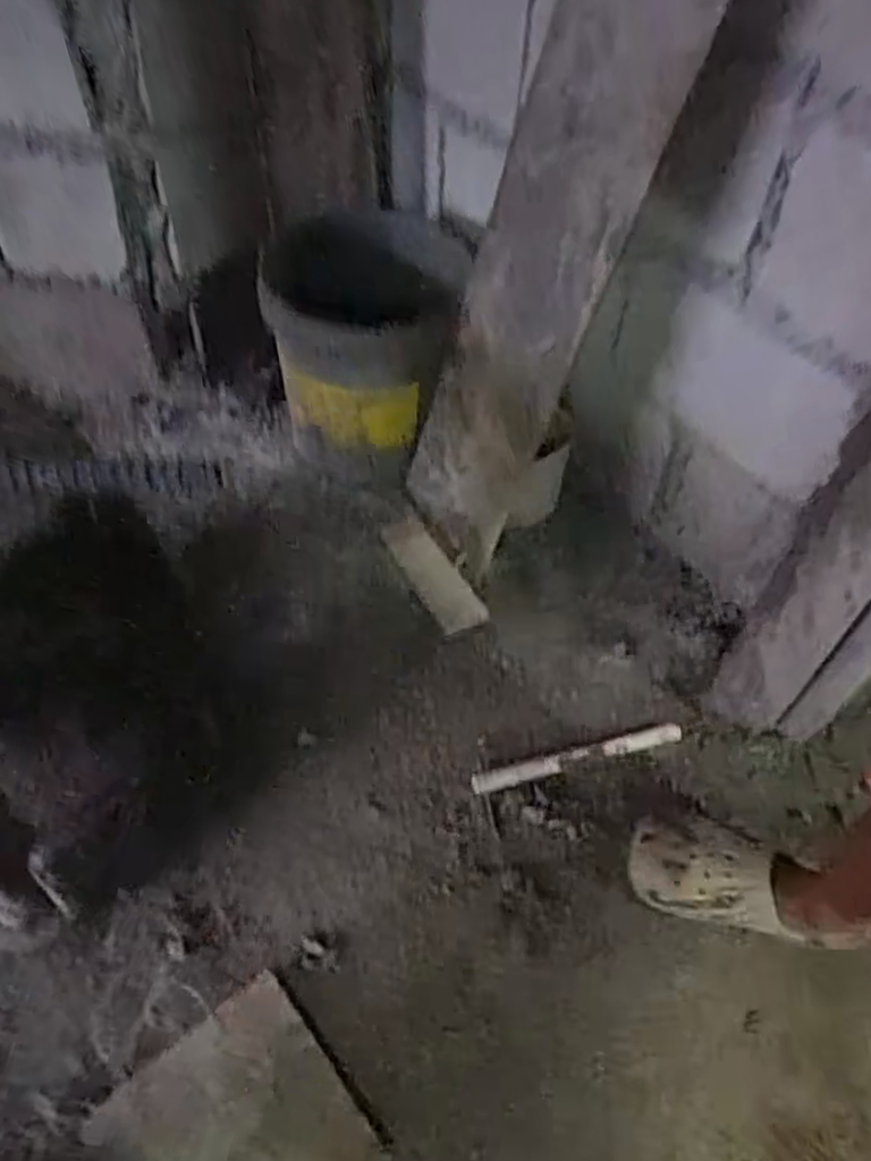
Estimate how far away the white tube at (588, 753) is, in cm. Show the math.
Edges: (471, 788), (681, 729)
True size ≈ 28.2 cm
Apparent size = sqrt((681 - 471)^2 + (788 - 729)^2) = 218 px
Focal length ≈ 830 px
Distance from the camera = focal length * true size / apparent size = 830 * 28.2 / 218 = 107.4 cm
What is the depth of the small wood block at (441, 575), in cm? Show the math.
Edges: (394, 522), (472, 629)
True size ≈ 20.4 cm
Apparent size = sqrt((472 - 394)^2 + (629 - 522)^2) = 132 px
Distance from the camera = focal length * true size / apparent size = 830 * 20.4 / 132 = 128.3 cm
